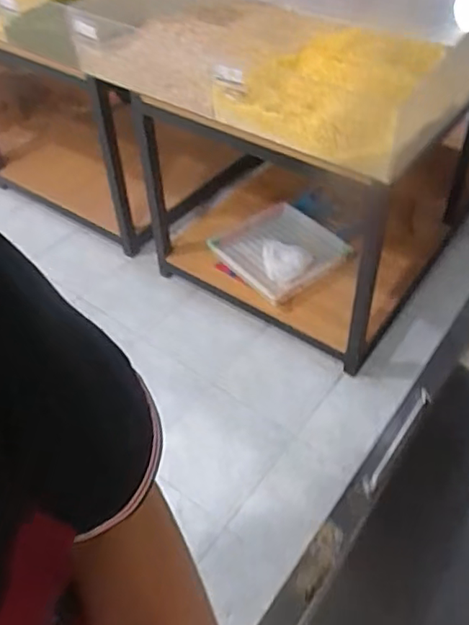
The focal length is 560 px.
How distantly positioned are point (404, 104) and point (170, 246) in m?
1.032

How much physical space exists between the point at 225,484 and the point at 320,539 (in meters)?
1.138

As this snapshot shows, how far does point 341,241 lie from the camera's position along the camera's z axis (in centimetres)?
184.7

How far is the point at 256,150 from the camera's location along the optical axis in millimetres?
1340

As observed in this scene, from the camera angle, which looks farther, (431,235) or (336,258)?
(431,235)

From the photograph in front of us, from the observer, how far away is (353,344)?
171.7 centimetres

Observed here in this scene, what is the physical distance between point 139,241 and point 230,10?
0.904 metres

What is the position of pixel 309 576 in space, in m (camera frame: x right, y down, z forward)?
(0.056, 0.189, 0.423)

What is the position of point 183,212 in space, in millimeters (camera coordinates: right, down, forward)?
(-208, -417, 2292)

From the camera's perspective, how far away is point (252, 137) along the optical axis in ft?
4.351

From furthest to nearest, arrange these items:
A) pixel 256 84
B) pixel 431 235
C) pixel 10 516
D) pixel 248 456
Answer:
pixel 431 235 → pixel 248 456 → pixel 256 84 → pixel 10 516

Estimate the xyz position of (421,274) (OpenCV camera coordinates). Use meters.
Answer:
(0.661, -0.134, 1.903)

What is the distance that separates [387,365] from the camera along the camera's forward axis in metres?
1.708

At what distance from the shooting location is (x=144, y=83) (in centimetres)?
143.1

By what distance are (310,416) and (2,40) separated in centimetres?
155.9

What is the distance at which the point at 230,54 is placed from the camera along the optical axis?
1427mm

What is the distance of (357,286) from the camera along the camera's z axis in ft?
5.892

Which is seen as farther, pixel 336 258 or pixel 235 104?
pixel 336 258

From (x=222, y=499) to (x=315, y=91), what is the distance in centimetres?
107.0

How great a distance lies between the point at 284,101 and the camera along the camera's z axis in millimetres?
1392

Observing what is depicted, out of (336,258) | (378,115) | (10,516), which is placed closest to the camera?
(10,516)

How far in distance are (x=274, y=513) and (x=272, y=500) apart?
0.030 metres

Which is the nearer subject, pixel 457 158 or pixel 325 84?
pixel 325 84
